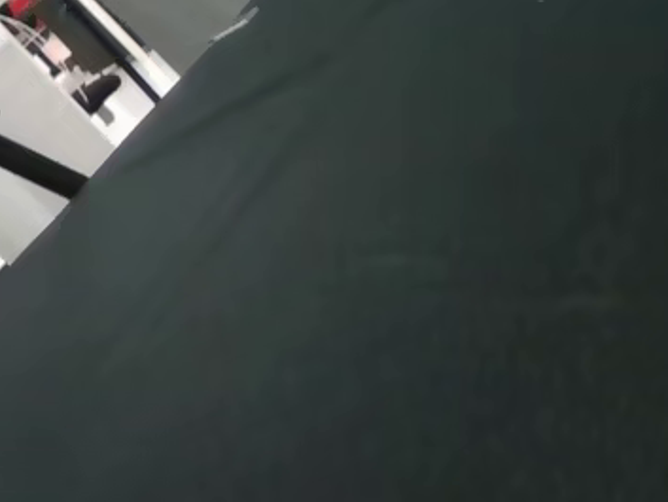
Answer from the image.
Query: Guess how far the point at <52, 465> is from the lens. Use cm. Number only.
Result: 40.5
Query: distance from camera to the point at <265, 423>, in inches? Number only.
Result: 12.6
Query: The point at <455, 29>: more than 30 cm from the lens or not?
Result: yep
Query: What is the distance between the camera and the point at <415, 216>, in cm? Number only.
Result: 36.0
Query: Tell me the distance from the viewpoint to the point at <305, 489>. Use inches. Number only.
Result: 11.0
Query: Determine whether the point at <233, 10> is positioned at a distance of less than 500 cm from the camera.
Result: yep
